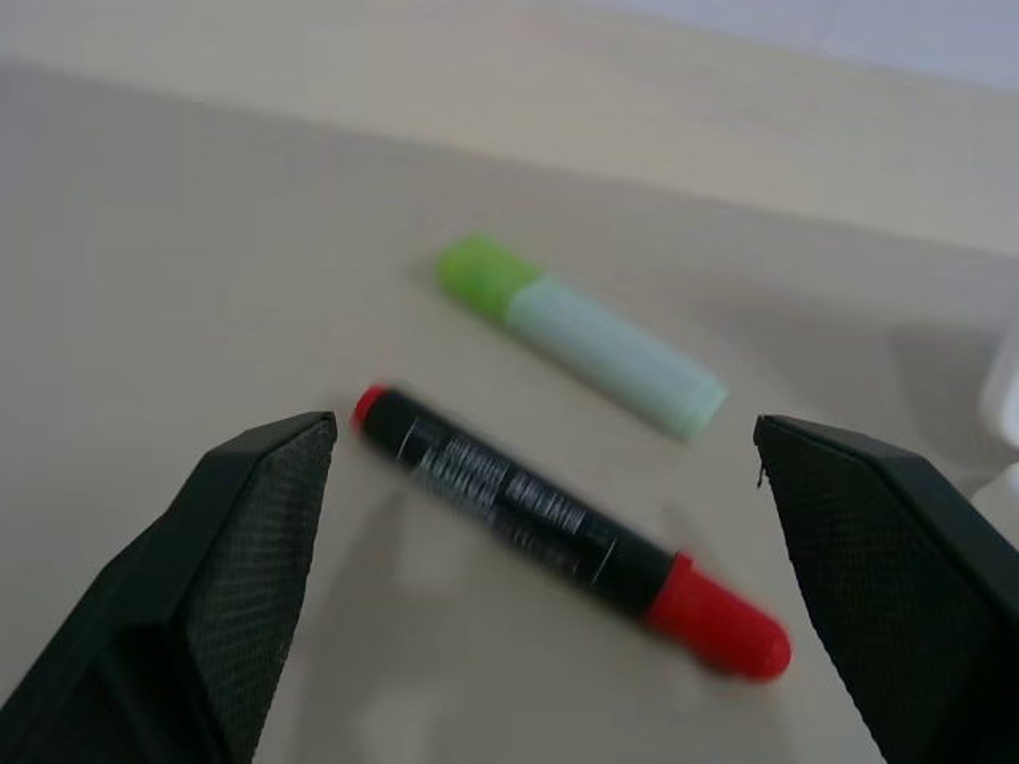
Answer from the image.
The segment joining the pale mint-green marker at (546, 314) and the slim red-and-black marker at (653, 584) has a length of 80 millimetres.
End to end, the pale mint-green marker at (546, 314) spans about 90 millimetres.
Of the two, the slim red-and-black marker at (653, 584) and the pale mint-green marker at (546, 314), the farther is the pale mint-green marker.
